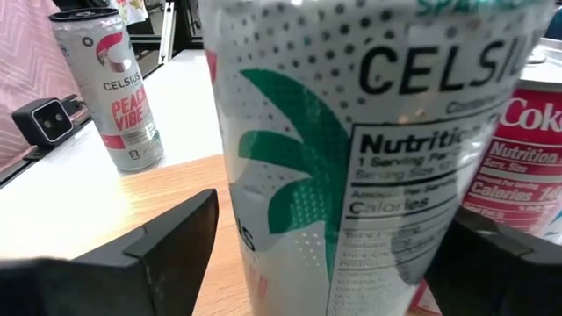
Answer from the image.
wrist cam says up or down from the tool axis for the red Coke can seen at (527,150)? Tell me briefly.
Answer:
Should be up.
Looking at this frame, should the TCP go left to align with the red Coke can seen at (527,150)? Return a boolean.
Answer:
false
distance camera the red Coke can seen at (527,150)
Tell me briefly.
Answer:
8.0 centimetres from the camera.
